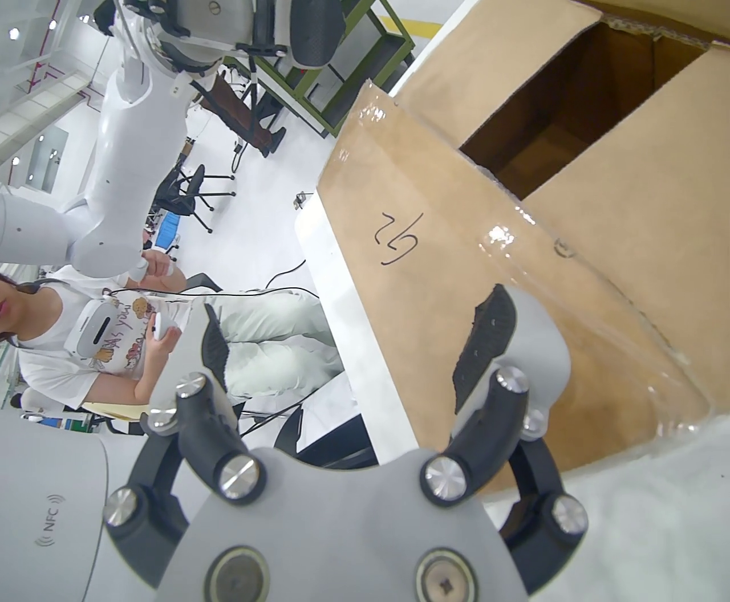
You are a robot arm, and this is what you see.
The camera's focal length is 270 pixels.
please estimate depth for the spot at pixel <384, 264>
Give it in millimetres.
199 mm
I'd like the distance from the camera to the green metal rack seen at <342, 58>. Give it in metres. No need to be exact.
1.50 m
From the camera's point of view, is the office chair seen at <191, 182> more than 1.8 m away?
yes
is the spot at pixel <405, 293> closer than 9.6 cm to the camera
no
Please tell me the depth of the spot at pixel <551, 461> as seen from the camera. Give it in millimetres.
69 mm
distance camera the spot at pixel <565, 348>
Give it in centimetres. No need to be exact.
8 cm
